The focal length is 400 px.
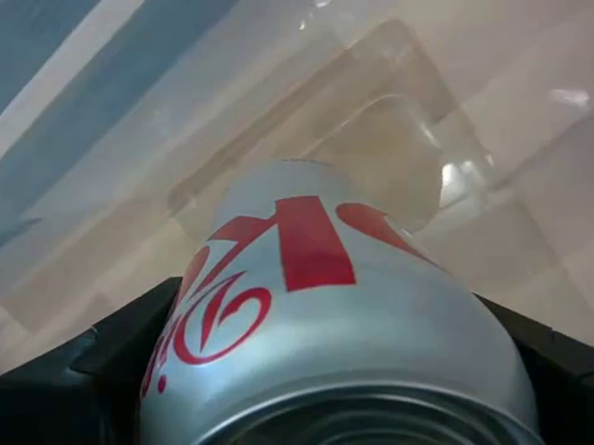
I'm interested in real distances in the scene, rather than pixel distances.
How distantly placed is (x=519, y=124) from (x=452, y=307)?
0.487 ft

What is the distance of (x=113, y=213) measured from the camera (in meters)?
0.204

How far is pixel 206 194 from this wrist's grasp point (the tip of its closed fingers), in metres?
0.107

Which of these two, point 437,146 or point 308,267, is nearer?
point 308,267

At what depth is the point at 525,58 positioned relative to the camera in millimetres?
176

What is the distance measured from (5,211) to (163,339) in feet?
0.632

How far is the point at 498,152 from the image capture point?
18.5 centimetres

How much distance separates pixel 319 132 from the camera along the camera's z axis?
0.188m

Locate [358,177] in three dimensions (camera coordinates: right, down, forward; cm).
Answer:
(2.9, -2.1, 19.2)

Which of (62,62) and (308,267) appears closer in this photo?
(308,267)

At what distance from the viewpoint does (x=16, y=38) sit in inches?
7.32

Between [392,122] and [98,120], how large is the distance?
142 mm

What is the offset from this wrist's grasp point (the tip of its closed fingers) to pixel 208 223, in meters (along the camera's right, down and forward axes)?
(-0.049, -0.020, 0.092)

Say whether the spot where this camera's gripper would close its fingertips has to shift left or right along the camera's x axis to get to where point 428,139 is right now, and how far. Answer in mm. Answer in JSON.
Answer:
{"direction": "right", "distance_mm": 56}

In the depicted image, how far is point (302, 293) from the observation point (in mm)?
63

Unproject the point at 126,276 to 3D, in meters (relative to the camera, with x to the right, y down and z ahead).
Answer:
(-0.093, 0.029, 0.213)

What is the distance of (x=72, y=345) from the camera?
0.066 metres

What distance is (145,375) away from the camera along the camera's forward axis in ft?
0.233

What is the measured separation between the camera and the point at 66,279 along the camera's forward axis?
21.6 cm

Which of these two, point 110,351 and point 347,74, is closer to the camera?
point 110,351

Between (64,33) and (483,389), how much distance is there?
0.218 m

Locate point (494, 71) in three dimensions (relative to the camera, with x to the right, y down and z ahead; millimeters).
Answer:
(85, -65, 178)

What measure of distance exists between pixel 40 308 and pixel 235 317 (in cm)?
21.4

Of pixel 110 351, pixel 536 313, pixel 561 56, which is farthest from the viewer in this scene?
pixel 536 313

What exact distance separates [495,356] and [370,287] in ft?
0.072

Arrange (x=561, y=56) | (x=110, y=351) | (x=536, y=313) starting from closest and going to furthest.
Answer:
(x=110, y=351), (x=561, y=56), (x=536, y=313)

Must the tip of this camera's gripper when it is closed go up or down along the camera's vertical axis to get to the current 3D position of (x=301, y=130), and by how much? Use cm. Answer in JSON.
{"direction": "up", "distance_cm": 6.3}
